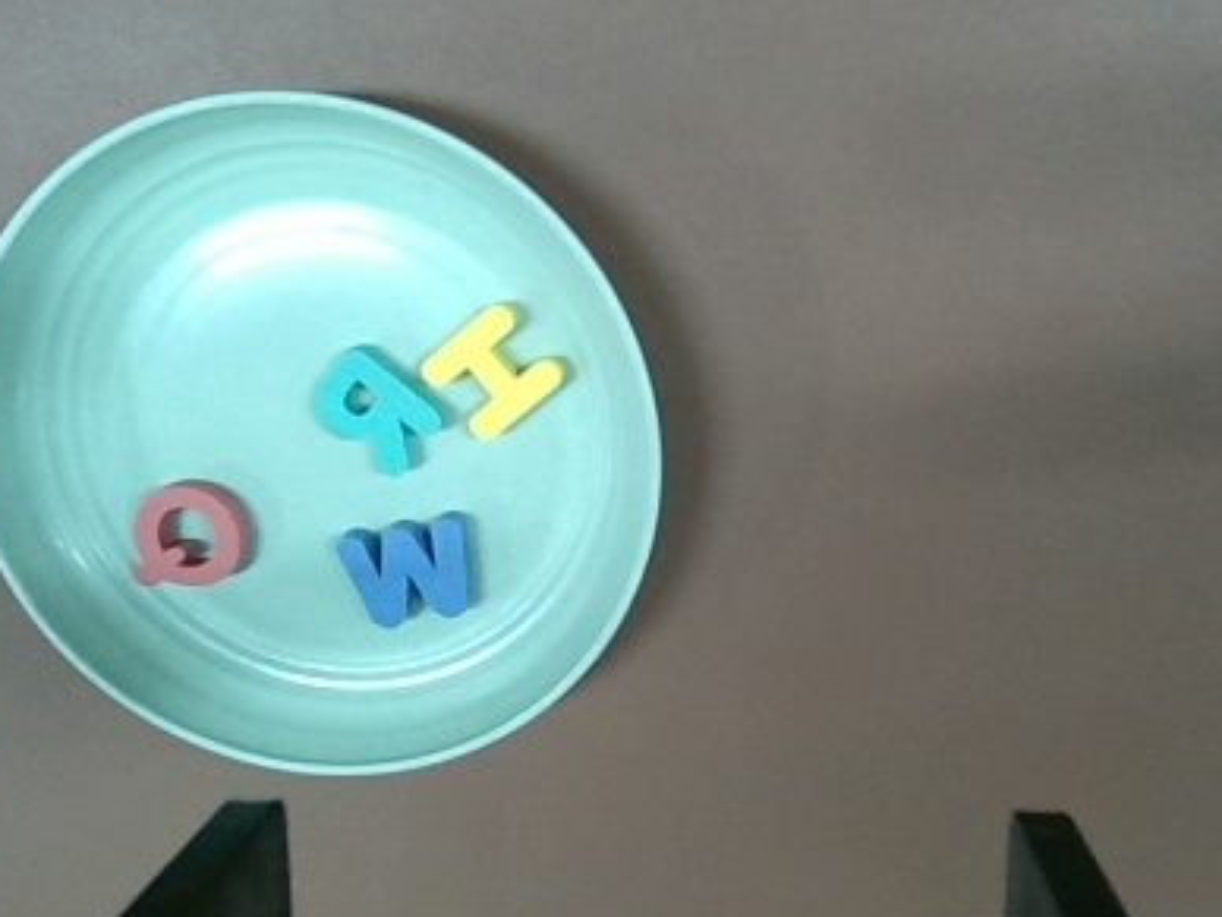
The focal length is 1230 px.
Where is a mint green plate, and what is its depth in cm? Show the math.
Pixel: (168, 304)
Edges: (5, 230), (613, 636)
Apparent size = sqrt((613 - 5)^2 + (636 - 230)^2) = 731 px
True size: about 19.8 cm
Distance = focal length * true size / apparent size = 1230 * 19.8 / 731 = 33.3 cm
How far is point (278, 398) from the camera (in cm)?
35.8
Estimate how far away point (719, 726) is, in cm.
38.8
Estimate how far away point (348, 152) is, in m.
0.333
